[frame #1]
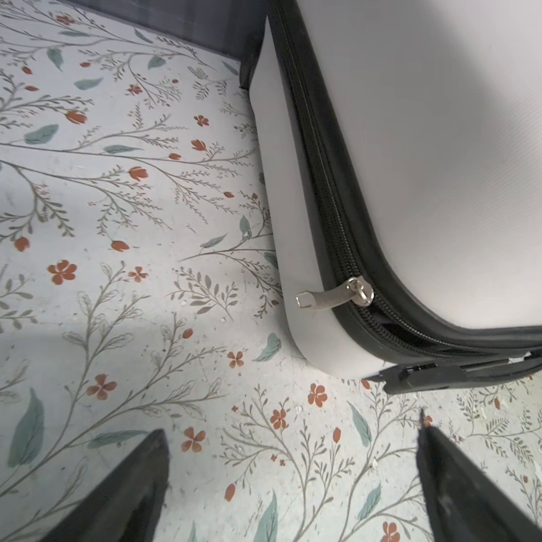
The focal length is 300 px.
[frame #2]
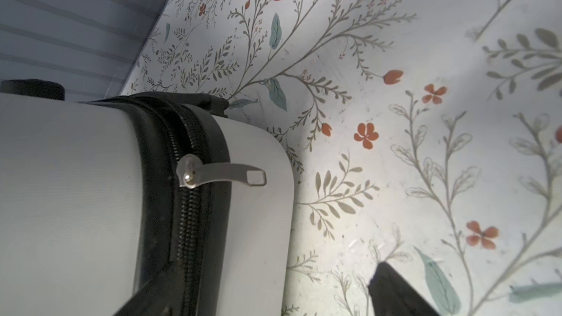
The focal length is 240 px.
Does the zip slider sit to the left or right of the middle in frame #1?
right
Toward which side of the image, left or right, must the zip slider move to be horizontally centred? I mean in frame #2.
right
